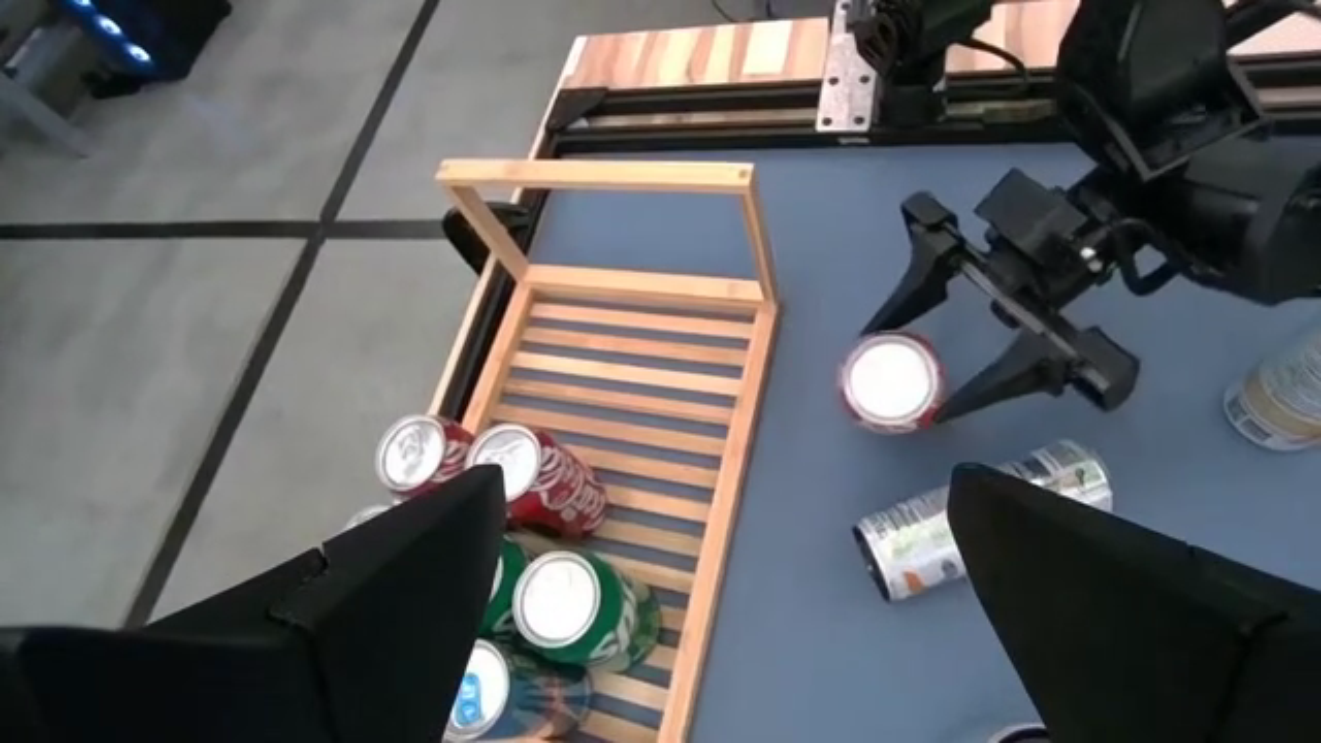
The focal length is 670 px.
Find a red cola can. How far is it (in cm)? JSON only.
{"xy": [892, 386], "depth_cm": 43.7}
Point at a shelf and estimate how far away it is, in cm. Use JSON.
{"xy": [622, 393], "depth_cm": 57.7}
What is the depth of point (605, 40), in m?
0.83
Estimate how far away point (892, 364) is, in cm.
44.2
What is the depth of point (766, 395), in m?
0.55
